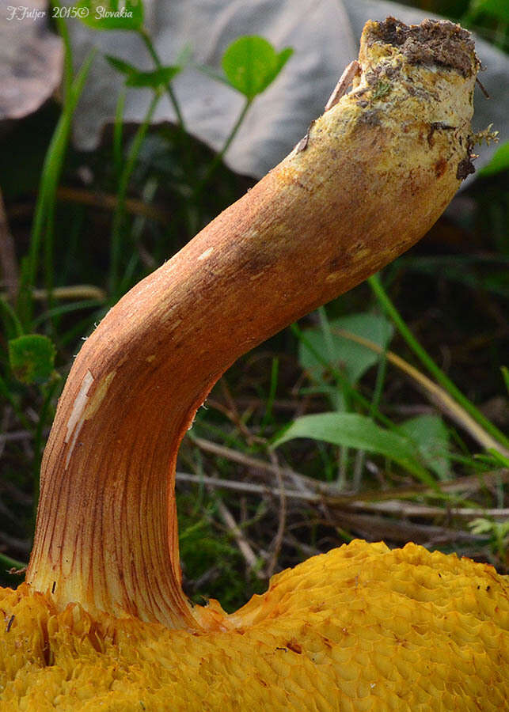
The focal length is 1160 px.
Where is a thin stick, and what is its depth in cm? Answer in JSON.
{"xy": [281, 519], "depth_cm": 17.8}
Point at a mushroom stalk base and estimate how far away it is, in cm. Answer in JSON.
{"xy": [241, 309], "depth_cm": 13.0}
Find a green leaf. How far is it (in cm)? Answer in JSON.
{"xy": [357, 438], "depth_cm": 17.3}
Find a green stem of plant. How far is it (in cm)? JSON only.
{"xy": [50, 195], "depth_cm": 20.1}
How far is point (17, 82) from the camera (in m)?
0.22
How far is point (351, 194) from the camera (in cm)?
12.6
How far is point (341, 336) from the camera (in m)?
0.22
